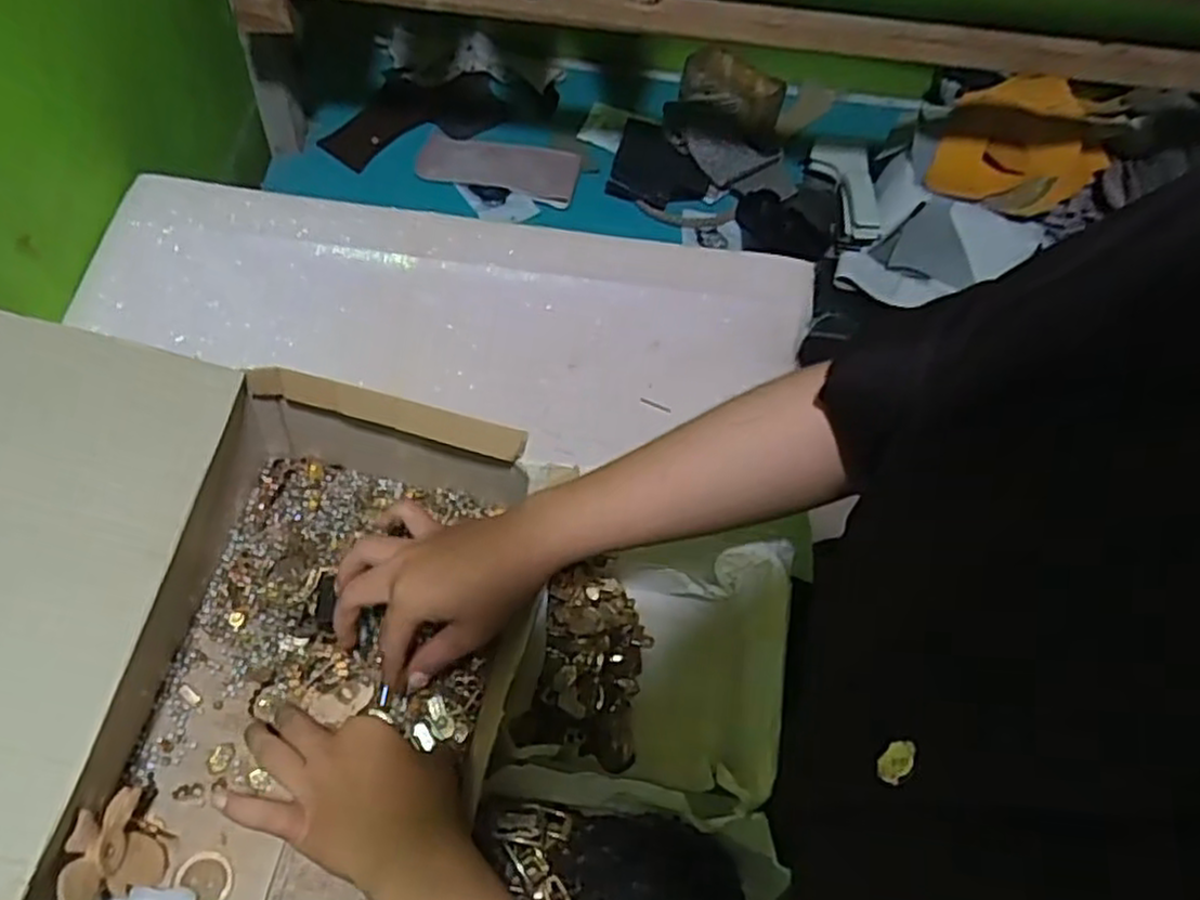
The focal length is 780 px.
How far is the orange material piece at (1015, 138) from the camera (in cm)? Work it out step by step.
Edges: (927, 166), (1108, 164)
Real span ≈ 19.8 cm
Span in pixels = √((1108 − 927)² + (166 − 164)²) = 181 px
Depth = focal length × real span / span in pixels = 780 × 19.8 / 181 = 85.3 cm
